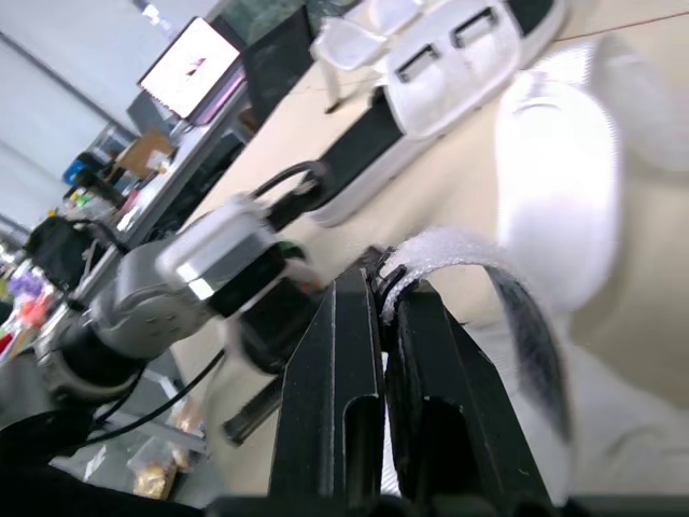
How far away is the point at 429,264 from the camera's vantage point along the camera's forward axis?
82 millimetres

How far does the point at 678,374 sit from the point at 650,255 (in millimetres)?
50

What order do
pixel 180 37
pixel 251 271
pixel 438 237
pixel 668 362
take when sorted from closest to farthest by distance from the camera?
pixel 438 237 → pixel 668 362 → pixel 251 271 → pixel 180 37

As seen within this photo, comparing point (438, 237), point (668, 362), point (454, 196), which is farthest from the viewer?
point (454, 196)

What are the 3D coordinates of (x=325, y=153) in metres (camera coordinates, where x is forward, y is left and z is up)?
(0.393, 0.019, 0.099)

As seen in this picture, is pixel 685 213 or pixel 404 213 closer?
pixel 685 213

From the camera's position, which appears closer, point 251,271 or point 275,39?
point 251,271

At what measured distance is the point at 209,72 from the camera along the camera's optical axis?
1.551 metres

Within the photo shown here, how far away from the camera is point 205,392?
354mm

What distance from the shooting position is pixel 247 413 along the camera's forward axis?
8.41 inches

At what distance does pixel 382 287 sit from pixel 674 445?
12.5 centimetres

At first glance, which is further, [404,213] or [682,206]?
[404,213]

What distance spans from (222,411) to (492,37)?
0.338 metres

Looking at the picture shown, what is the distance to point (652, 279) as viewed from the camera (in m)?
0.165

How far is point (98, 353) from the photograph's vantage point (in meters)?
0.275

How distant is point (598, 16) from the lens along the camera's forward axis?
0.279 meters

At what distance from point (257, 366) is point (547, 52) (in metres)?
0.291

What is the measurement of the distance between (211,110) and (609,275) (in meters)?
1.480

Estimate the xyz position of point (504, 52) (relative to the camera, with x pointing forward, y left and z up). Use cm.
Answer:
(29.3, -11.2, 14.6)

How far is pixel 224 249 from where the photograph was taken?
0.619 ft

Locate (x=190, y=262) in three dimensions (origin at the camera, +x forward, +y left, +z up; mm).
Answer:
(191, 71, -1)

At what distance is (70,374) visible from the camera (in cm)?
28.0

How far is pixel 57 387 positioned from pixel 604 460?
31.6 cm
